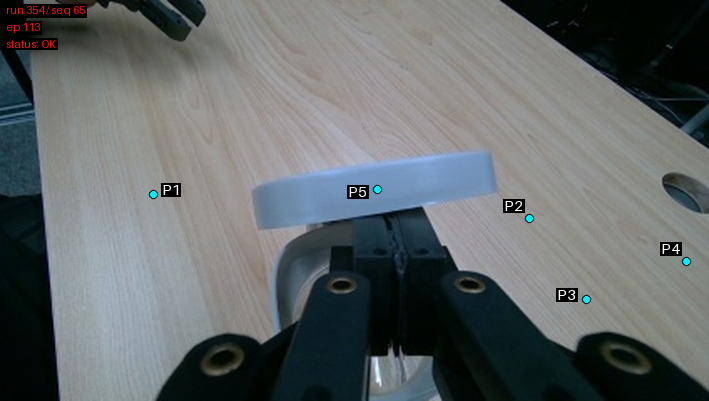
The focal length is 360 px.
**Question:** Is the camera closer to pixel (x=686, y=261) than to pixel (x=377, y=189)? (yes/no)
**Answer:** No.

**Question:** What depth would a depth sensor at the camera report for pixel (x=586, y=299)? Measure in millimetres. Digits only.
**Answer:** 267

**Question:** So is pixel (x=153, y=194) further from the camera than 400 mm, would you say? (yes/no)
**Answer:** No.

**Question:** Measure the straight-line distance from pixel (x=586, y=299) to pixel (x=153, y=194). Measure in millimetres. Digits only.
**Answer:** 337

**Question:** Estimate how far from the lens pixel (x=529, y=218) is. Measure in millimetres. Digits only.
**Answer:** 307

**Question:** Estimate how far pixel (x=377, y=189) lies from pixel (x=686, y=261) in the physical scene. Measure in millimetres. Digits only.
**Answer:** 342

